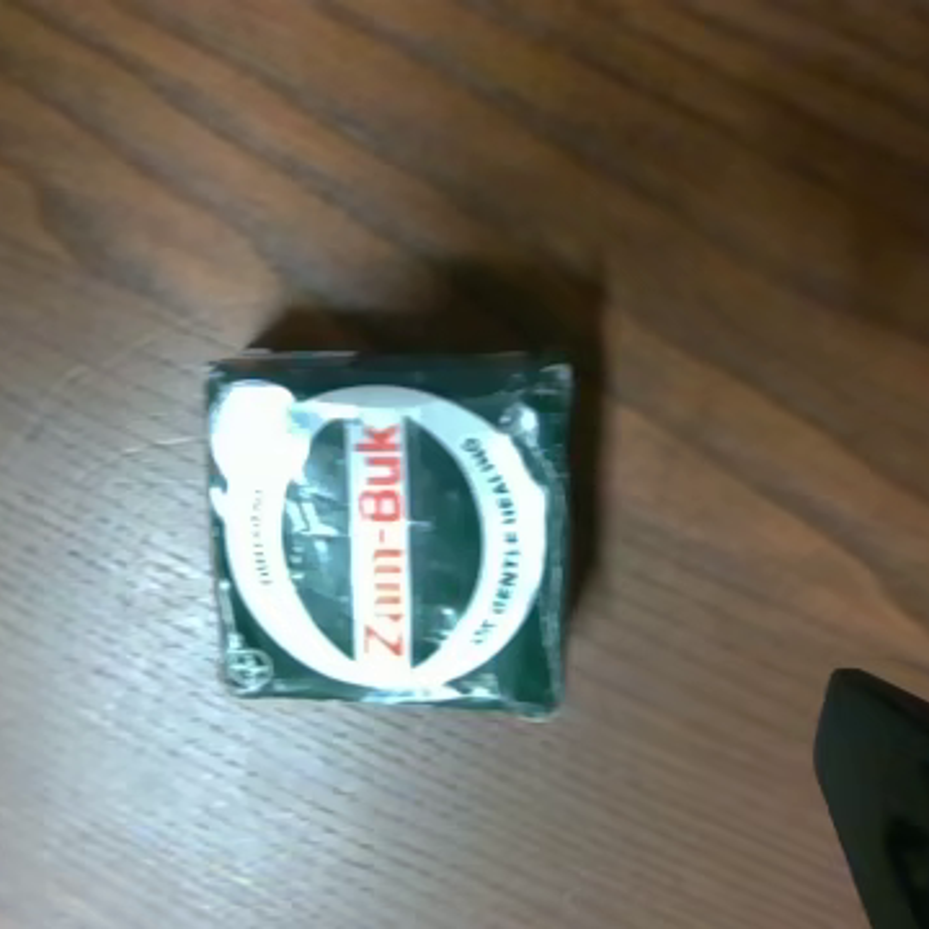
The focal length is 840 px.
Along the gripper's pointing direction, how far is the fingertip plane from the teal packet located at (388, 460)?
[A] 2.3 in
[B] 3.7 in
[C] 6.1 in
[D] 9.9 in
[A]
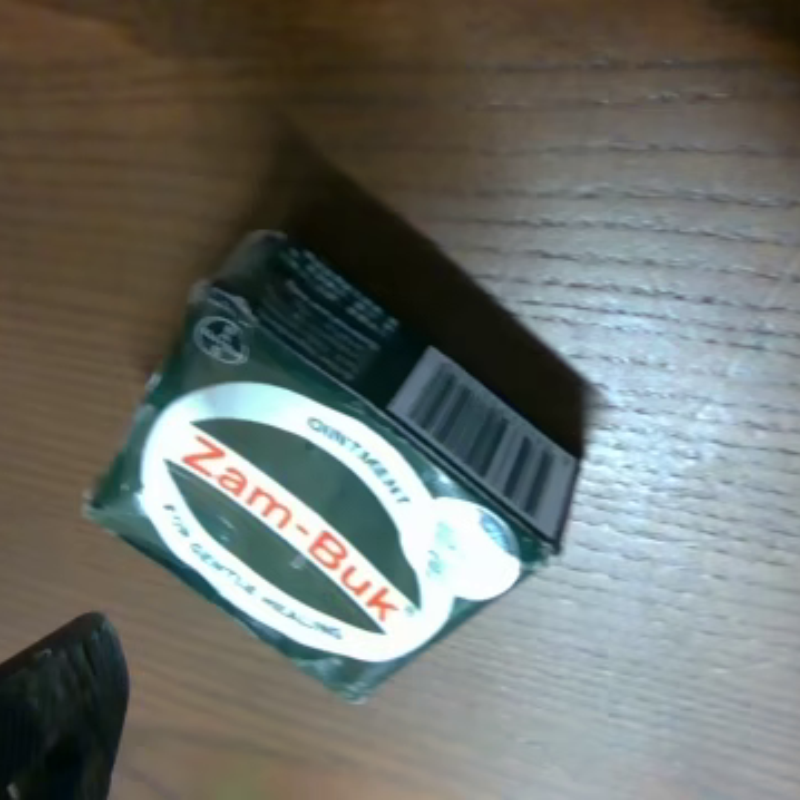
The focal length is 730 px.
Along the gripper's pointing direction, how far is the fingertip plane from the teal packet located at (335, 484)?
0.9 in
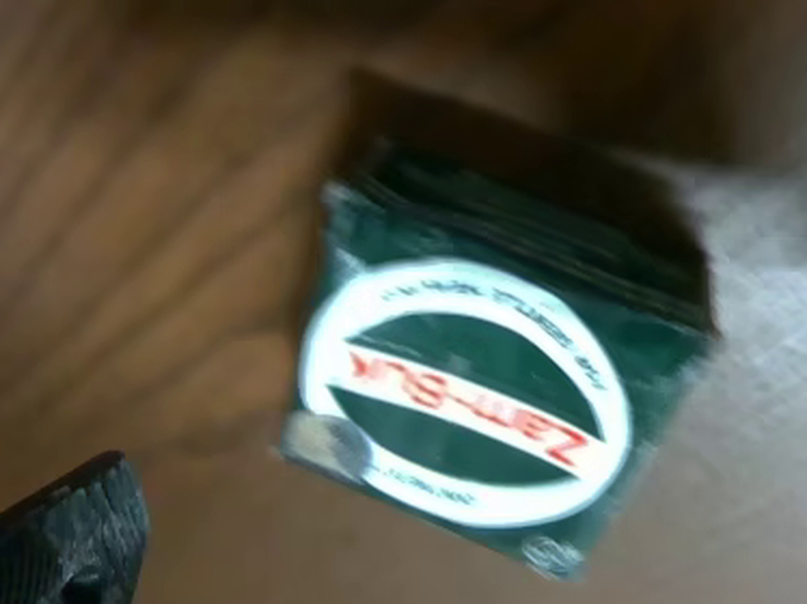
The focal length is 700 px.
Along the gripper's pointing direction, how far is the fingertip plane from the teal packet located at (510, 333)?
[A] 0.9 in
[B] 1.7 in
[A]
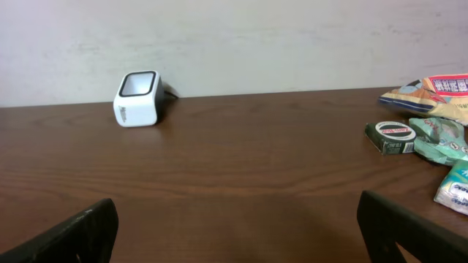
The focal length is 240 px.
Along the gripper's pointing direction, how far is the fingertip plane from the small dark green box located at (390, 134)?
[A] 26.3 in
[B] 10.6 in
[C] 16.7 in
[B]
